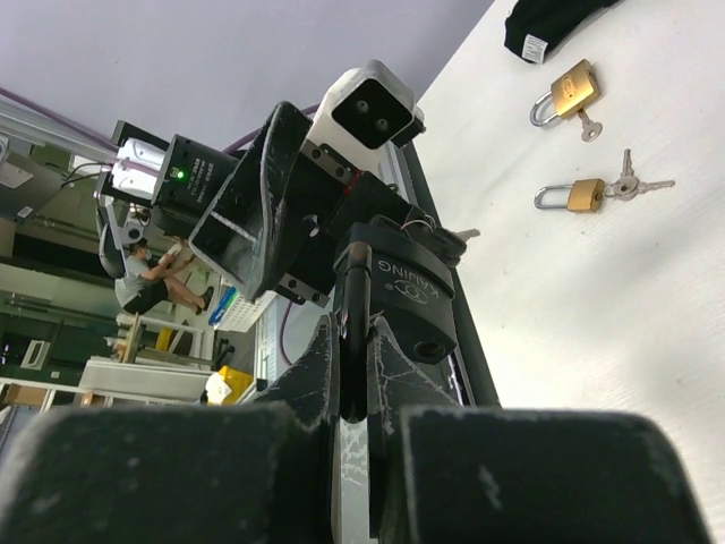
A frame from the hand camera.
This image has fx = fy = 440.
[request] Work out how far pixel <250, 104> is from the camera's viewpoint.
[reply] 769 millimetres
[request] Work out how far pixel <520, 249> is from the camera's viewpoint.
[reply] 460 millimetres
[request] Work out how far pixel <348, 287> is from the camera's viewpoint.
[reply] 134 millimetres
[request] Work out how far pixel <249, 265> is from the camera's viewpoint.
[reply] 215 millimetres
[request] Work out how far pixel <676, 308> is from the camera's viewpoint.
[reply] 319 millimetres
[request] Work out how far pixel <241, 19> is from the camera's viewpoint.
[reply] 661 millimetres
